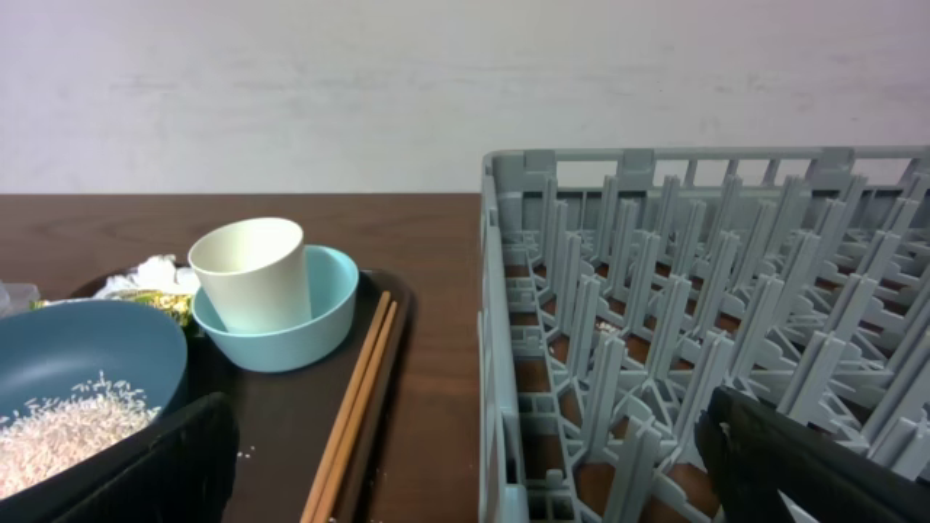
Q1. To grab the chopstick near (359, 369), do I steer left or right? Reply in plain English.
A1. It's left for the chopstick near (359, 369).

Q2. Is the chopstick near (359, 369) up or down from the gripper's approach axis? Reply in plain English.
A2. Move down.

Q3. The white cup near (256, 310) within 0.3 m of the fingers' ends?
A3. Yes.

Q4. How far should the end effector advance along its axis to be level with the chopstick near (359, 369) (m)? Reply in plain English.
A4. Around 0.200 m forward.

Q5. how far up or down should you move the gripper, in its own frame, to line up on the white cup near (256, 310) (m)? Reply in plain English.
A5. Go 0.089 m down.

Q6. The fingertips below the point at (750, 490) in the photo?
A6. No.

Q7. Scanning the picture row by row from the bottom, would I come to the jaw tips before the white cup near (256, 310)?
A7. Yes.

